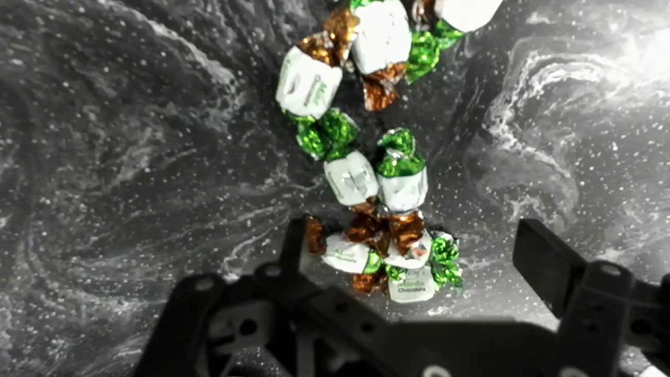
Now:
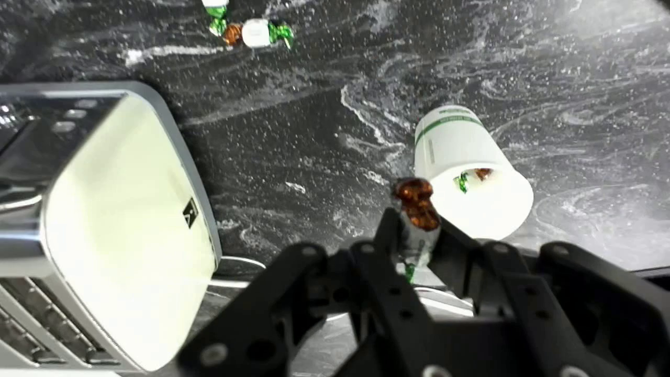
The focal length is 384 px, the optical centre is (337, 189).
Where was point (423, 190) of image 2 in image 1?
moved
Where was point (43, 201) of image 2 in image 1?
out of view
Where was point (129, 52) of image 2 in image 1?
hidden
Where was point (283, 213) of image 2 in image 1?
out of view
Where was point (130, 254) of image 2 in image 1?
out of view
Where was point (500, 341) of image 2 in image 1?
on the gripper
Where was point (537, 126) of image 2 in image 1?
out of view
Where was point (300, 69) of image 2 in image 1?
hidden
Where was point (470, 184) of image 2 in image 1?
out of view
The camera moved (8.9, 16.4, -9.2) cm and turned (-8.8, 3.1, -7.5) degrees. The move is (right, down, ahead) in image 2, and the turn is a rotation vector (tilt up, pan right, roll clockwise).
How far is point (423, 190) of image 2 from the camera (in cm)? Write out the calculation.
In image 1: it moved, so can't triangulate
Depth ≈ 15.8 cm
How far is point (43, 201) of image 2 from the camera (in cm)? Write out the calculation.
In image 1: out of view, so can't triangulate
Depth ≈ 23.5 cm
